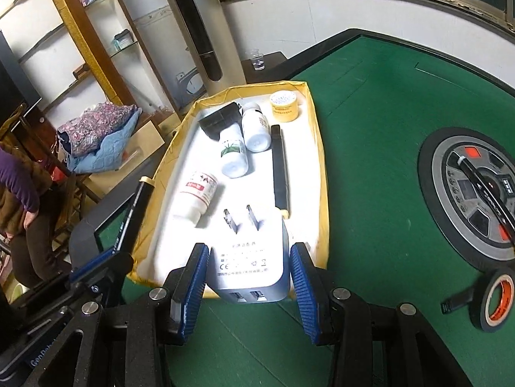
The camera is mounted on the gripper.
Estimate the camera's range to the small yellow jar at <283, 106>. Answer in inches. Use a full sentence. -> The small yellow jar at <283, 106> has a depth from the camera of 11.4 in.
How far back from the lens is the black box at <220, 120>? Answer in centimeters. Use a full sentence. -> Seen from the camera, the black box at <220, 120> lies at a depth of 28.7 cm.
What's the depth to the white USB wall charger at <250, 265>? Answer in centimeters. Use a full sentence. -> The depth of the white USB wall charger at <250, 265> is 10.2 cm.
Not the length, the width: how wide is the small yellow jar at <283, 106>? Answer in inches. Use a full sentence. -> The span of the small yellow jar at <283, 106> from edge to edge is 1.4 in.
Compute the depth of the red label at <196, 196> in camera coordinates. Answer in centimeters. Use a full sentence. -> From the viewpoint of this photo, the red label at <196, 196> is 23.2 cm away.
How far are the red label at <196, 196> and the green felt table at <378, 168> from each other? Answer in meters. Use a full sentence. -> The distance from the red label at <196, 196> to the green felt table at <378, 168> is 0.199 m.
